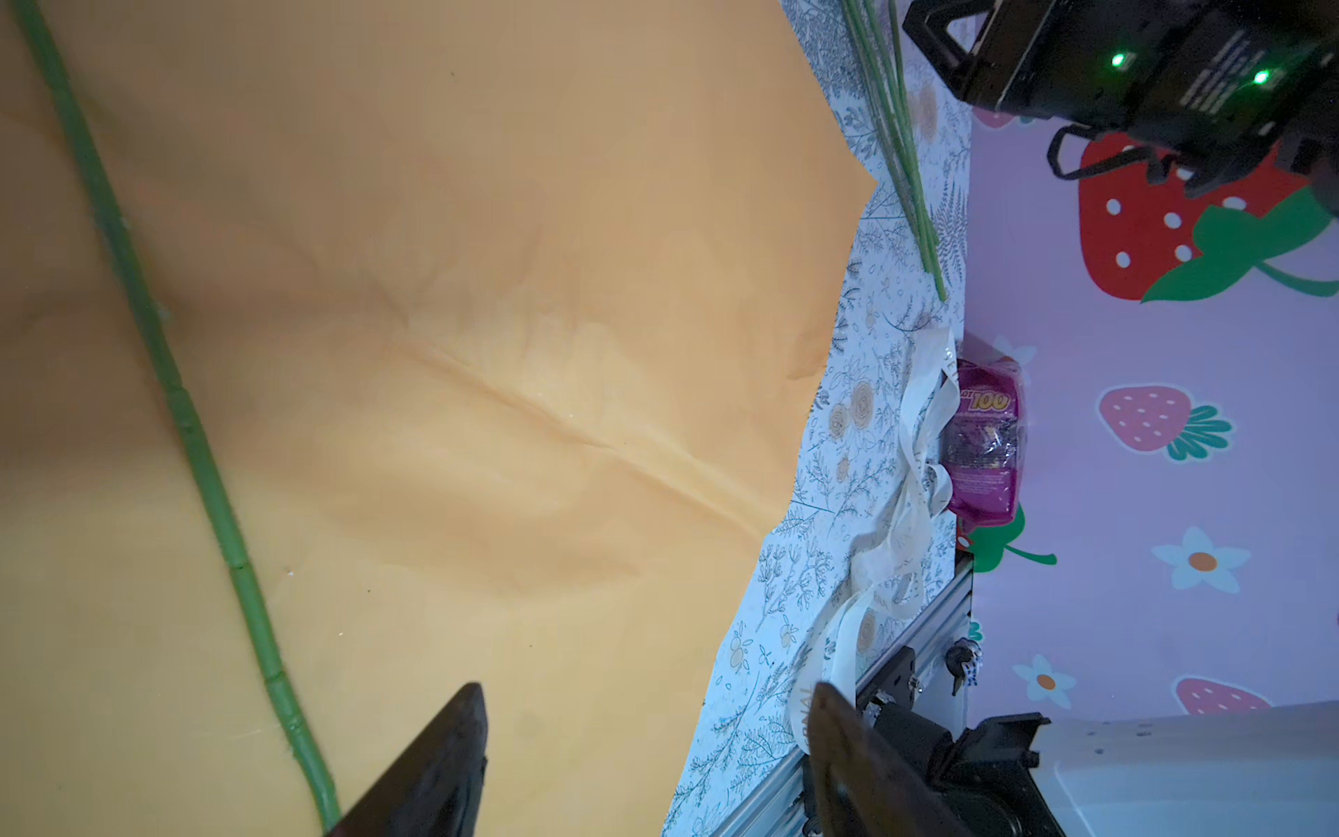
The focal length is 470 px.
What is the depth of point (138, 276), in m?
0.124
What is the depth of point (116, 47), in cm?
11.9
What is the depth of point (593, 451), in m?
0.222
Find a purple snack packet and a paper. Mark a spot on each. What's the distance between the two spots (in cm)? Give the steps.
Purple snack packet: at (983, 434), depth ≈ 47.4 cm
Paper: at (490, 228), depth ≈ 18.2 cm
Gap across the image ≈ 40.9 cm
Depth gap = 47.4 - 18.2 = 29.2 cm
Straight-line distance = √(gap across the image² + depth gap²) = √(40.9² + 29.2²) = 50.3 cm
